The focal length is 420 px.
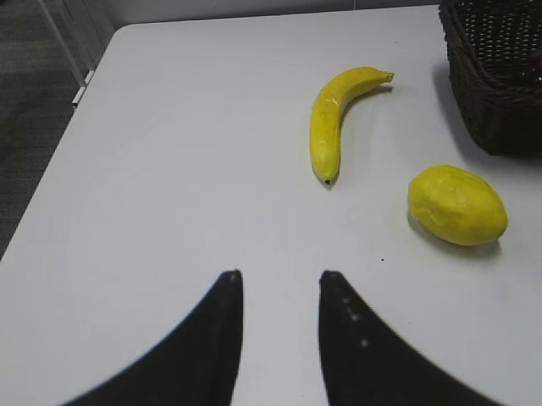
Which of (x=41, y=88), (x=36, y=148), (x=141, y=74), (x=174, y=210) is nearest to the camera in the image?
(x=174, y=210)

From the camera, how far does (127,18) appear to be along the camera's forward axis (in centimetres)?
62.7

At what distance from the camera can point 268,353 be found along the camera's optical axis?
0.32 m

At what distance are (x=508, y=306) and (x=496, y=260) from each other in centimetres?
4.0

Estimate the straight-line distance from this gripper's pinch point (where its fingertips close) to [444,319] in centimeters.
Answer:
25.2

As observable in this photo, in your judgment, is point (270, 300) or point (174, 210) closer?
point (270, 300)

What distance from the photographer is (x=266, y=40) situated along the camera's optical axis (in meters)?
0.58

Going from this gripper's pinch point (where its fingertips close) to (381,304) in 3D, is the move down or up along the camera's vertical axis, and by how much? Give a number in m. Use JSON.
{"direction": "down", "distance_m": 0.056}

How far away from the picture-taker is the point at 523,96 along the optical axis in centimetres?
34.8

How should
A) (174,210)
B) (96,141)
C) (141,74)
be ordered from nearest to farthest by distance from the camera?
(174,210) → (96,141) → (141,74)

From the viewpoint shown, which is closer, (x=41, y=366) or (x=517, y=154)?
(x=41, y=366)

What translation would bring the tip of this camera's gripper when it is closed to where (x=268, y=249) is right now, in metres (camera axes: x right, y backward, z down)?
(-0.005, -0.250, 0.019)

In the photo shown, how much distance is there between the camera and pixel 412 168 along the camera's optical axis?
41.8cm

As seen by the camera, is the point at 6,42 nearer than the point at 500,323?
No

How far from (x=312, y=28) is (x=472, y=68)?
27.3 centimetres

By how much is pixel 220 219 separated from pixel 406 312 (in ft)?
0.59

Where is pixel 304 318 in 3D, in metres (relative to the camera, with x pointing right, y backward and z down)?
(0.026, -0.330, 0.102)

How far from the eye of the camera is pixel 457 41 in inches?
15.55

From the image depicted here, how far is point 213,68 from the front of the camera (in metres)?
0.54

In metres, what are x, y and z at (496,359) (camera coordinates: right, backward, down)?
(0.164, -0.305, 0.124)

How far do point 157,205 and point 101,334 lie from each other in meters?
0.13

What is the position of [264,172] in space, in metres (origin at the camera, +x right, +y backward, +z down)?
(-0.007, -0.426, -0.018)

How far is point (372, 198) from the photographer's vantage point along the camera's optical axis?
398 millimetres

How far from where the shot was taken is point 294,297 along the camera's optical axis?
34.1cm

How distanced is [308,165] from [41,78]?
1817 millimetres

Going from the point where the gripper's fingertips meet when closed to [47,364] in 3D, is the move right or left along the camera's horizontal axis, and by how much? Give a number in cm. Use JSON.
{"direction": "left", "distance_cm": 17.2}

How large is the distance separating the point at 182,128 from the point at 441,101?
0.30 metres
